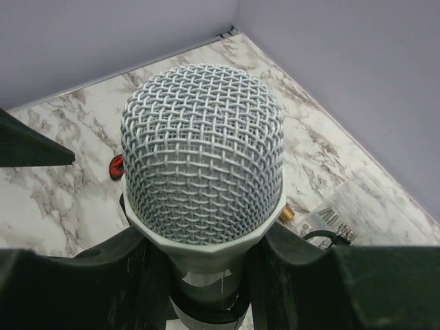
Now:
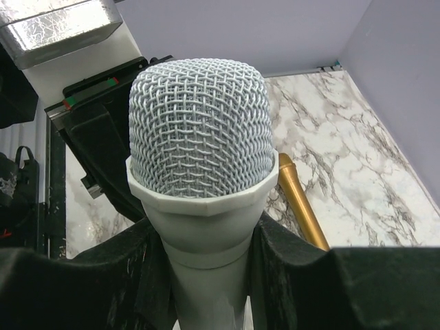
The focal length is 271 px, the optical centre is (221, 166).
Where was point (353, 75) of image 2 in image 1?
[250, 36]
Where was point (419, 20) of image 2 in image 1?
out of view
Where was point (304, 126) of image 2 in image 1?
hidden
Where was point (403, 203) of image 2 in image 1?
[323, 138]
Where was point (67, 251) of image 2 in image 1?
hidden
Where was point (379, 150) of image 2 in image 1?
[293, 99]
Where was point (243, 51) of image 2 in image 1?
[141, 34]
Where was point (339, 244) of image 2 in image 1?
[287, 190]
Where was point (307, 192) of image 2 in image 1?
hidden
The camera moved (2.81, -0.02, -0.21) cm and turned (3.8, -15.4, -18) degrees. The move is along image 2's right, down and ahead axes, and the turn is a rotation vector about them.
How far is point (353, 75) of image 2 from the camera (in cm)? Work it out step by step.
In image 1: (250, 36)
Lens distortion: small
Without the rotation = (250, 36) rotated by (-3.8, 15.4, 18) degrees = (364, 75)
Shift in x = 364 - 353 = 11 px
Pixels from centre = 364 - 221 = 143 px
Depth = (focal length * move right - pixels from centre * move ahead) / shift = (271 * 2.81 - 143 * (-0.21)) / 11 = (761.51 - (-30.03)) / 11 = 791.54 / 11 = 72.0 cm
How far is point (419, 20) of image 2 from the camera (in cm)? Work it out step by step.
In image 1: out of view, so can't triangulate
Depth ~ 53.2 cm
